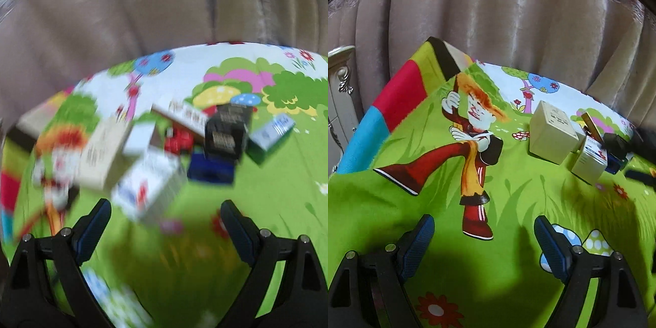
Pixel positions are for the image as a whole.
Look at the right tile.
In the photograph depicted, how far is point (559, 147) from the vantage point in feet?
0.627

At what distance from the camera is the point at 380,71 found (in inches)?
12.58

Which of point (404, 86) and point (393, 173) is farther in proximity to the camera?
point (404, 86)

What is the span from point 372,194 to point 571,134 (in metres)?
0.213

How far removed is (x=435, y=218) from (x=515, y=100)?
1.043ft

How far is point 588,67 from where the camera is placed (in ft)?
1.105

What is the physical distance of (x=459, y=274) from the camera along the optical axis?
9.3 cm

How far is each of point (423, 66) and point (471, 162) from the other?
0.125 m

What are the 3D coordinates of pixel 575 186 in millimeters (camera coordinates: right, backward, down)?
(111, -183, 28)

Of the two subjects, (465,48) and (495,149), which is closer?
(495,149)

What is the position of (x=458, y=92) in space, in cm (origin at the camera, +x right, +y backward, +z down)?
(-4.5, -20.2, -10.3)

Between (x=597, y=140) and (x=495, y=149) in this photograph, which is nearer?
(x=495, y=149)

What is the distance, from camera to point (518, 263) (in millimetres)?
106

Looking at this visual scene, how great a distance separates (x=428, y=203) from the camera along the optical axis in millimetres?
109

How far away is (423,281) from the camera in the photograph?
0.081 metres

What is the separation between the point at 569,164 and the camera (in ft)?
0.711

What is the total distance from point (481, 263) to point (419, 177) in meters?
0.082

